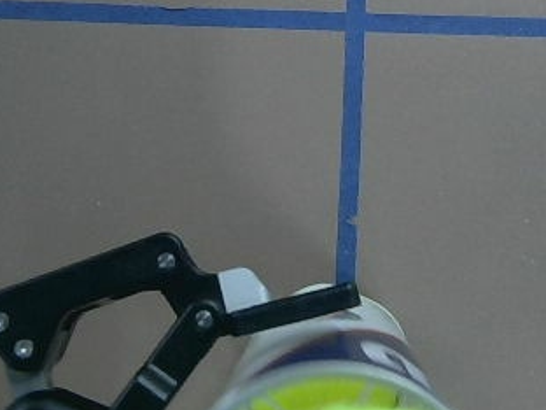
> Looking at this photo, what's the depth of point (359, 0)?
A: 19.8 centimeters
B: 41.7 centimeters
B
> Depth of point (251, 46) from the viewer?
A: 88.2 centimeters
B: 41.8 centimeters
B
> Taking depth into account, what's the distance between point (359, 0) and point (126, 16)?
A: 2.9 centimeters
B: 12.3 centimeters
C: 6.0 centimeters
B
> Would point (268, 379) be farther from the viewpoint than point (529, 393)?
A: Yes
B: No
B
> Distance from camera to point (466, 118): does it exceed 20 centimeters?
A: Yes
B: No
A
> distance from camera to point (111, 204)?
A: 41.7 centimeters
B: 70.1 centimeters
A
